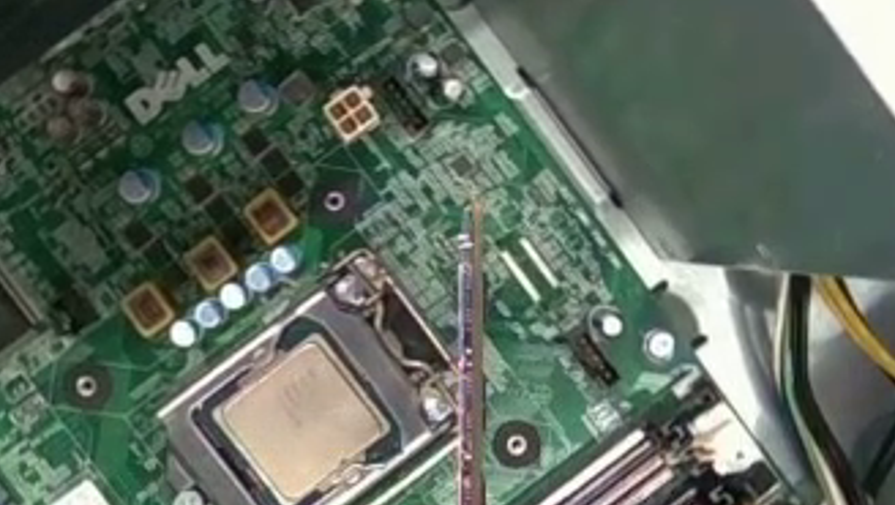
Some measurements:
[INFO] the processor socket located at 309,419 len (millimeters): 67
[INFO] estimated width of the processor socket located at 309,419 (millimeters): 46
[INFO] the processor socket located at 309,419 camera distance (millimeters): 261
